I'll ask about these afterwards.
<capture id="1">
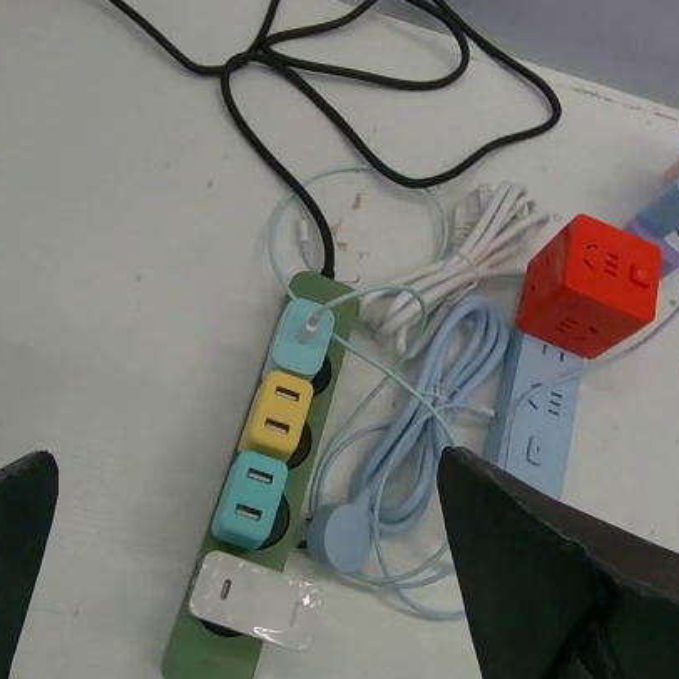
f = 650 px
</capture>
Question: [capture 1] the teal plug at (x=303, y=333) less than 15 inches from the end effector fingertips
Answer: yes

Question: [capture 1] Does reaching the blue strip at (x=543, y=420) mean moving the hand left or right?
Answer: right

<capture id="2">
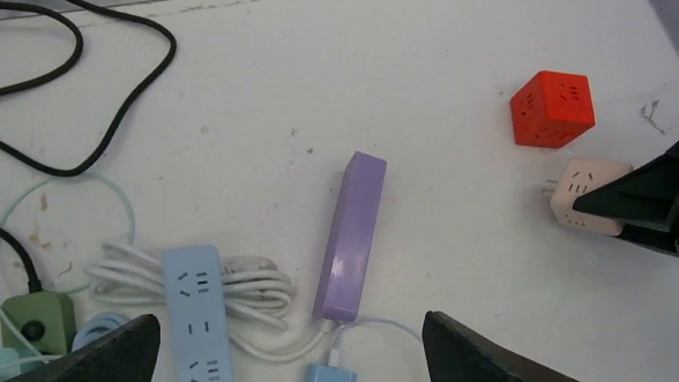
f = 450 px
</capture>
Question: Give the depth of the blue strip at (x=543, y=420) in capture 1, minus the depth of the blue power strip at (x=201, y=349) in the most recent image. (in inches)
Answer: 2.1 inches

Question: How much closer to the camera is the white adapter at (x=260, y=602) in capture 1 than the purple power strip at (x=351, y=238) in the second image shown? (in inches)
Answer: 4.6 inches

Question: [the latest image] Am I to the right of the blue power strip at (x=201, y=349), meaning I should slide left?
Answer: yes

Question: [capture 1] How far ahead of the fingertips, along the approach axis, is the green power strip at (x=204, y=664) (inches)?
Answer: 0.7 inches

